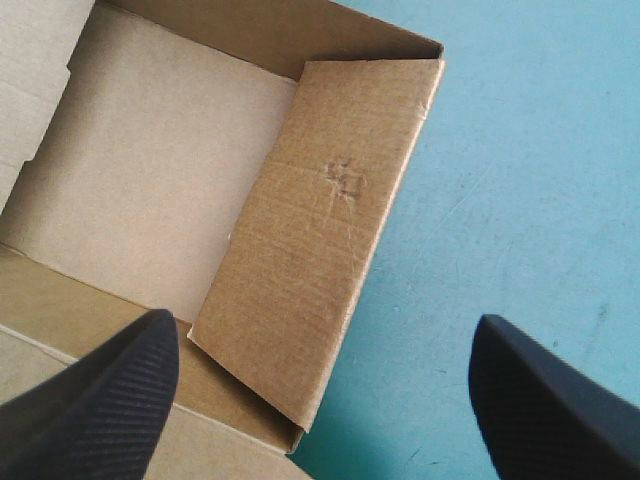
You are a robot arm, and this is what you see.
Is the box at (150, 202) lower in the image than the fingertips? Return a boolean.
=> False.
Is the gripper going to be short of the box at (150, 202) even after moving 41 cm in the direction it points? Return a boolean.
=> False
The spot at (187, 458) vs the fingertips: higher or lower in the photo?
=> The spot at (187, 458) is lower in the photo.
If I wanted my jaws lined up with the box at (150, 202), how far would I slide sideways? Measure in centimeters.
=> 11.4 cm left to line up with the box at (150, 202).
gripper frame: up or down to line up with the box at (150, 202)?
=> For pointing at the box at (150, 202), the required vertical shift in the gripper's own frame is down.
